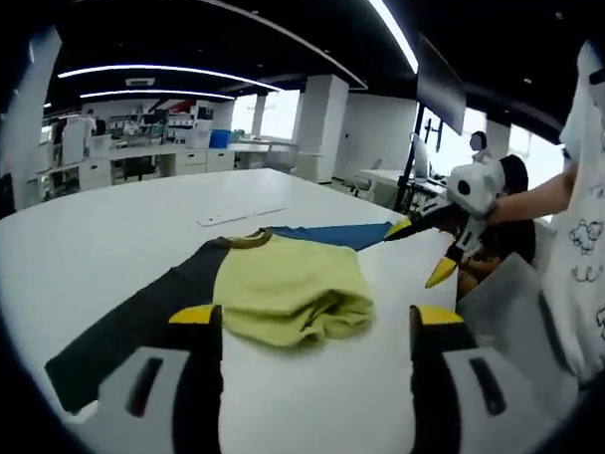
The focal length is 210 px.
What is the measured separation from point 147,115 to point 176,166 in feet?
15.13

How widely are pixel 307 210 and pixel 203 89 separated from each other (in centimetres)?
722.7

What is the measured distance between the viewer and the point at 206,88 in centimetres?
534.6

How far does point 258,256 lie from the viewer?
41.0cm

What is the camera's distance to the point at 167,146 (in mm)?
2256

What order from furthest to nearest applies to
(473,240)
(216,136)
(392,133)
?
(392,133)
(216,136)
(473,240)

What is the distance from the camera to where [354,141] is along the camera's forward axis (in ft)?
16.79

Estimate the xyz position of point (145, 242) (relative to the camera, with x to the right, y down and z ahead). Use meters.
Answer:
(-0.350, 0.037, 0.372)

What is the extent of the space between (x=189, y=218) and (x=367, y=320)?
497mm

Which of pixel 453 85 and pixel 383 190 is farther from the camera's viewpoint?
pixel 383 190

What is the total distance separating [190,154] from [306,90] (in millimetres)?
3632

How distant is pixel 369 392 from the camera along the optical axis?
0.18 m

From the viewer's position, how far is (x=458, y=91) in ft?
2.60

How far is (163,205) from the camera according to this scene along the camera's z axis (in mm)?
564

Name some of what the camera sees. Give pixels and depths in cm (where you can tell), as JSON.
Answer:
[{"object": "white table", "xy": [105, 230]}, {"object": "yellow garment", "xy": [290, 295], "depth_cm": 32.3}]

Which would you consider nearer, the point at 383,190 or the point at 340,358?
the point at 340,358

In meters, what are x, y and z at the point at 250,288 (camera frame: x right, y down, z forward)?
(-0.084, 0.098, 0.321)

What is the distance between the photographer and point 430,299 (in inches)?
13.85
